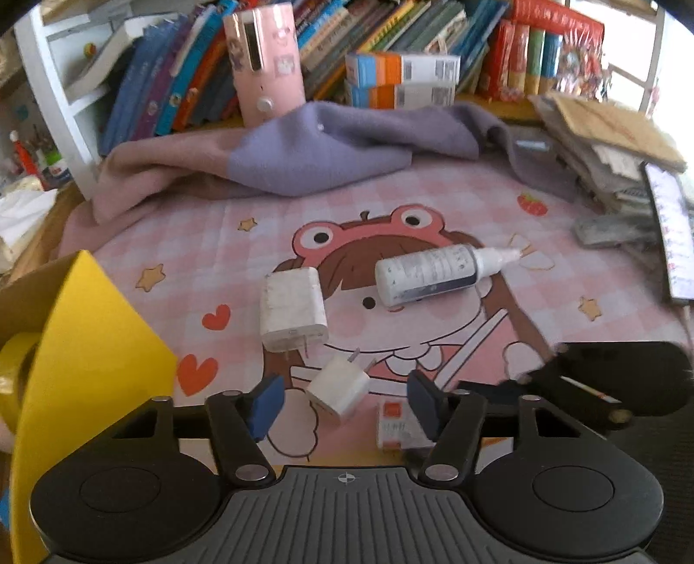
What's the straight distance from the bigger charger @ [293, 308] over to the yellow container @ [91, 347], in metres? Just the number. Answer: 0.126
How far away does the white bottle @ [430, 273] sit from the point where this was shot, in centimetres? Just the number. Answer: 21.4
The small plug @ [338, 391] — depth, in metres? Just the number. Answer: 0.172
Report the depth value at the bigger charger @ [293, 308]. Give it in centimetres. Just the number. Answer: 20.7
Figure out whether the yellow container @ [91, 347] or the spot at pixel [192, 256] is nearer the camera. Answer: yellow container @ [91, 347]
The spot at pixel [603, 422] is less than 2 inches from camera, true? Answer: Nope.
